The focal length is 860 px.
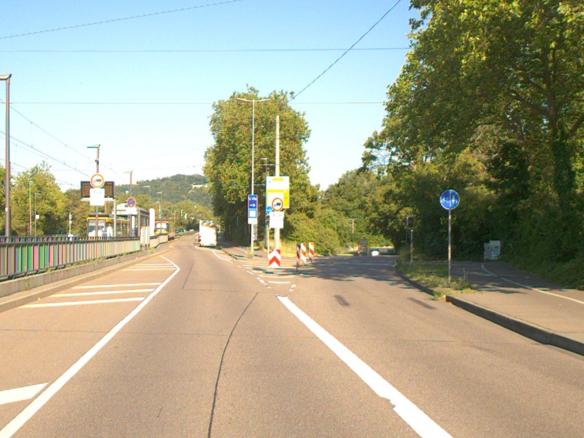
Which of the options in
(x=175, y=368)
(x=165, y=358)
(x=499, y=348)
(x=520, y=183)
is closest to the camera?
(x=175, y=368)

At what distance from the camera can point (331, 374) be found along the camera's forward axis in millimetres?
9992

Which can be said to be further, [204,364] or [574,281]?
[574,281]

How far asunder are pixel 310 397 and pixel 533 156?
40.1m

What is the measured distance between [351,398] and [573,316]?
31.4 feet

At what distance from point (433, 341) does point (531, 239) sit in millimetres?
25423

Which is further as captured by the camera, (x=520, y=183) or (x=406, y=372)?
(x=520, y=183)

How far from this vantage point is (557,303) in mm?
19774

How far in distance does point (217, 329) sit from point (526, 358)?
511 cm

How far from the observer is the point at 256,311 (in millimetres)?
18455

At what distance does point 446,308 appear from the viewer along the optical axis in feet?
69.1

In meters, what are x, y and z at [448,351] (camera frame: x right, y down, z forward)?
(2.25, 1.82, 12.56)

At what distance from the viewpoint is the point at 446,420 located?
761 cm

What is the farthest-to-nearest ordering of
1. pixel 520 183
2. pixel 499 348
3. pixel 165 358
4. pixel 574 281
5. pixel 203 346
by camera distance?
pixel 520 183, pixel 574 281, pixel 499 348, pixel 203 346, pixel 165 358

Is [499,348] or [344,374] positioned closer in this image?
[344,374]

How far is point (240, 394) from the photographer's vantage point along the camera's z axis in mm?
8466

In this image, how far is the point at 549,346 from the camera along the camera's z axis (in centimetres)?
1352

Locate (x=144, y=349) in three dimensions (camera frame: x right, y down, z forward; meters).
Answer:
(-2.03, 1.71, 11.72)

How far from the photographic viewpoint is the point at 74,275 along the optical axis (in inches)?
1083

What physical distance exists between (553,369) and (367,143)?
59.4m

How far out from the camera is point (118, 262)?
4019cm

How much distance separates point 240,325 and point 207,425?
8.26 metres

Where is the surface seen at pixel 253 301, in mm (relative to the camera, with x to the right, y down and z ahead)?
(-967, 1989, 21582)
